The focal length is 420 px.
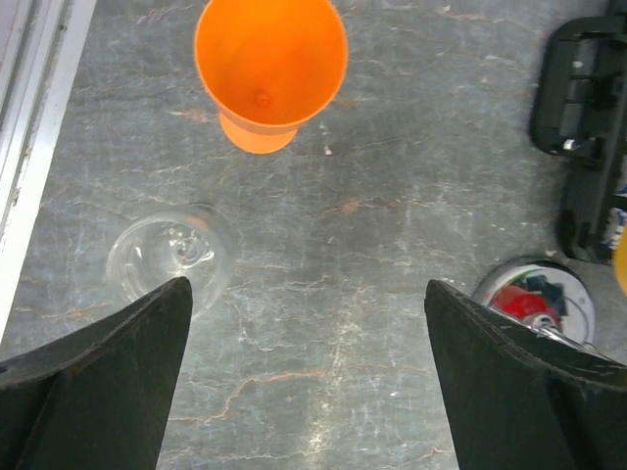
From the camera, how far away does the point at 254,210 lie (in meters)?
0.398

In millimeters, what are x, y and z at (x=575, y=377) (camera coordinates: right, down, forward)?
(43, 23, 68)

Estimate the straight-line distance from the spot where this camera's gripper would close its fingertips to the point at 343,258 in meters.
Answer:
0.269

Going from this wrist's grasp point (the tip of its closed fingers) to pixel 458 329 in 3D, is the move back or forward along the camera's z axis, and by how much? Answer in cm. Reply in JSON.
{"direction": "back", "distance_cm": 3.4}

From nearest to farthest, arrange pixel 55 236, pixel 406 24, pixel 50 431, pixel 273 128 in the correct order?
pixel 50 431
pixel 273 128
pixel 55 236
pixel 406 24

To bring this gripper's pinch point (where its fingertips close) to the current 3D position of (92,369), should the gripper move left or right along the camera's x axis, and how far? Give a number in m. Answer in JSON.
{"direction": "left", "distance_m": 0.042}

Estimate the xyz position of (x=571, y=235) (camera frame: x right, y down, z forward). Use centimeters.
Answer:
(26.3, 0.1, 42.6)

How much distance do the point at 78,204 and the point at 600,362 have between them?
0.396m

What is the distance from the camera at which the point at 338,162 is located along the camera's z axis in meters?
0.408

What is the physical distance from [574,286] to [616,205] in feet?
0.308

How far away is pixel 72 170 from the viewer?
0.369 metres

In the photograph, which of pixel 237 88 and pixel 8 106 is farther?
pixel 8 106

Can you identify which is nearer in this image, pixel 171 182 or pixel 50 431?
pixel 50 431

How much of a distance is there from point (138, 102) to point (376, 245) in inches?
10.10

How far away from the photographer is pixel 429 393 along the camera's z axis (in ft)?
1.455

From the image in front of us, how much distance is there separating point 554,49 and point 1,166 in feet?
1.777

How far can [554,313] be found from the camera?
436 millimetres

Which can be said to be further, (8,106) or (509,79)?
(509,79)

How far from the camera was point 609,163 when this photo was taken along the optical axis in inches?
15.62

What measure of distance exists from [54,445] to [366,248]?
1.194 ft

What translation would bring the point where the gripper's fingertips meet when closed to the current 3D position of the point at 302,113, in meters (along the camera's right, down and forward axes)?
(-0.006, -0.096, 0.117)

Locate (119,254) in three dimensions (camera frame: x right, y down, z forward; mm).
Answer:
(-175, 17, 381)

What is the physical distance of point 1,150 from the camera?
0.380 meters

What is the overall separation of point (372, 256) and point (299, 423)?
183 millimetres

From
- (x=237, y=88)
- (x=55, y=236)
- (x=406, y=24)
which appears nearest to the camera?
(x=237, y=88)

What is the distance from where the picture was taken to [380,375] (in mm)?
433

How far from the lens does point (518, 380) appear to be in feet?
0.270
